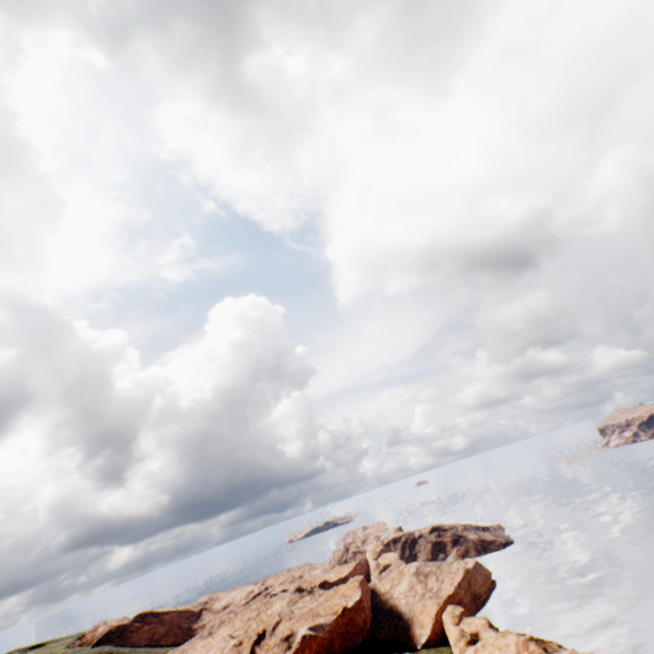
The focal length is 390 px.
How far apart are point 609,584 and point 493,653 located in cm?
4165

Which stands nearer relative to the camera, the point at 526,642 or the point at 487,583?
the point at 526,642

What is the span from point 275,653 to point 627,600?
56206 mm

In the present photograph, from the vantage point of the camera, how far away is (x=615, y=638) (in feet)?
179

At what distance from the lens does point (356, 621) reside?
229ft

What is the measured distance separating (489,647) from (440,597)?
31.2 metres

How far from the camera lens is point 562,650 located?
42.0 metres

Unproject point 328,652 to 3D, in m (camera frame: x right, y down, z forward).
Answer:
(0.34, 52.60, 63.64)

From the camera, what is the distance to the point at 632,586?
217 feet

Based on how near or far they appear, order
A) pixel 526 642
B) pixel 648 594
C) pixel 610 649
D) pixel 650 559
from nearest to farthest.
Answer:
pixel 526 642 < pixel 610 649 < pixel 648 594 < pixel 650 559

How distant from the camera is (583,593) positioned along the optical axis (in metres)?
69.5

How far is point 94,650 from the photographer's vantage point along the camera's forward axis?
7652 centimetres

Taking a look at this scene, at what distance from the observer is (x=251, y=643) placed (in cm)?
6512

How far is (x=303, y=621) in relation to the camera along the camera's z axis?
214ft

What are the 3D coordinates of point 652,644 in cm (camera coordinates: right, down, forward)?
(4242, 4162, 5083)

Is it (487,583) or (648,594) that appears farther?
(487,583)

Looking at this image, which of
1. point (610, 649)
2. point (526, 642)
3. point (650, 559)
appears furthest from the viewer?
point (650, 559)

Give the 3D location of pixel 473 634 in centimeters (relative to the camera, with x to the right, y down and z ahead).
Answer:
(2288, 4811, 6106)

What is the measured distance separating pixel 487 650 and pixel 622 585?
1615 inches

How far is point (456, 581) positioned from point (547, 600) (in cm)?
1581

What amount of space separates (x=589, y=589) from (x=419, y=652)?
33.0 metres

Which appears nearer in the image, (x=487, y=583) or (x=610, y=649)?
(x=610, y=649)

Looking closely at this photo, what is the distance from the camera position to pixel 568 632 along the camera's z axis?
5964 cm
